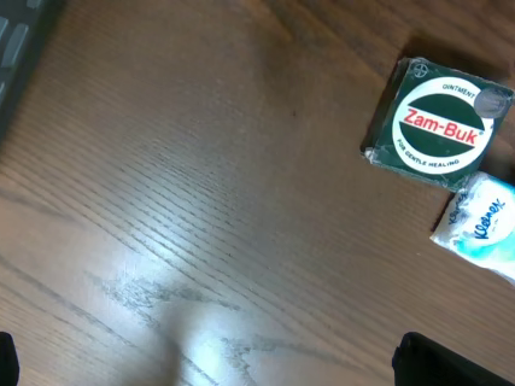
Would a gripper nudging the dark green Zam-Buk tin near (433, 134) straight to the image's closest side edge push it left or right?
Right
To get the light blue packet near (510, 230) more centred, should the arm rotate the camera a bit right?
Yes
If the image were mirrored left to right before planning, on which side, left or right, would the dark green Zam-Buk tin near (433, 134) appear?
Left
